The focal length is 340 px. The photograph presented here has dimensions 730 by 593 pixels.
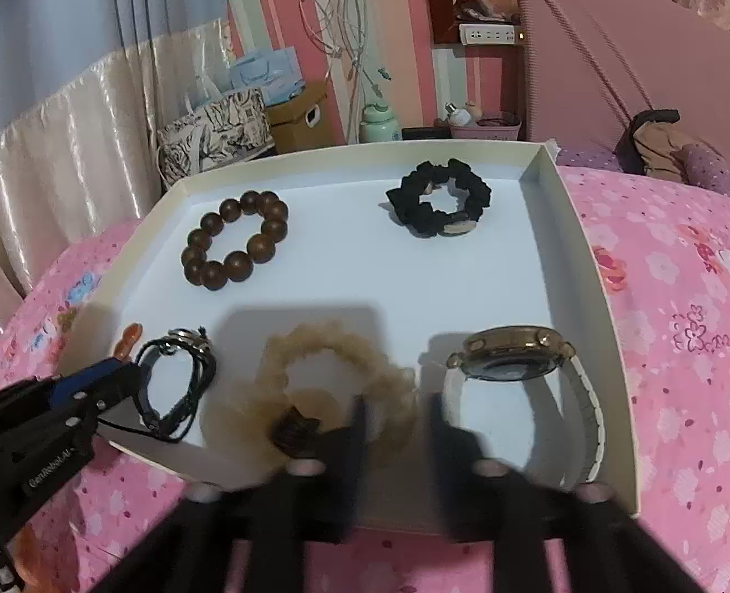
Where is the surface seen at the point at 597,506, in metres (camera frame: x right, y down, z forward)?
(0.051, 0.047, 0.053)

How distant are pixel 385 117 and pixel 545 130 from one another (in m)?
0.431

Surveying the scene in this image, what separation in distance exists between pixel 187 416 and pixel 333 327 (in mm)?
95

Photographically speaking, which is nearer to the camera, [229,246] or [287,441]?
[287,441]

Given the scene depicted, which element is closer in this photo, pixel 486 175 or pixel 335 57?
pixel 486 175

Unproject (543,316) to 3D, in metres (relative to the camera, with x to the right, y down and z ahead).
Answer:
(0.092, 0.009, 0.159)

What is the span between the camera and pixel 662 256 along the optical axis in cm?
15.7

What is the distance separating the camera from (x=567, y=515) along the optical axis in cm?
5.8

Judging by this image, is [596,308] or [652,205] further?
[652,205]

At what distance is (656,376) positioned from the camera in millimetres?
118

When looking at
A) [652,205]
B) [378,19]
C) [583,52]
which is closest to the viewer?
[652,205]

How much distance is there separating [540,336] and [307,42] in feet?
3.306

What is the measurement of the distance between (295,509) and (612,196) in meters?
0.276

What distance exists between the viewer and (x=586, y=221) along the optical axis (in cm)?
19.2

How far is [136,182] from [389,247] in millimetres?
521

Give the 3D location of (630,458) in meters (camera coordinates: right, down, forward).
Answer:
(0.089, 0.055, 0.080)

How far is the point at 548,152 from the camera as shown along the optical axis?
0.198 m

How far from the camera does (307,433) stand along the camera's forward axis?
0.139 m

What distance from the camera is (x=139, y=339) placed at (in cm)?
20.9

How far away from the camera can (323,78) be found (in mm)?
840

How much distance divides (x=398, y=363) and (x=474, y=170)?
163 mm

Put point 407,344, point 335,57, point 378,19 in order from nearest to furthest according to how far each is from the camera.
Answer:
point 407,344, point 378,19, point 335,57

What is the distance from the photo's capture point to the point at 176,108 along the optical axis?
639 millimetres
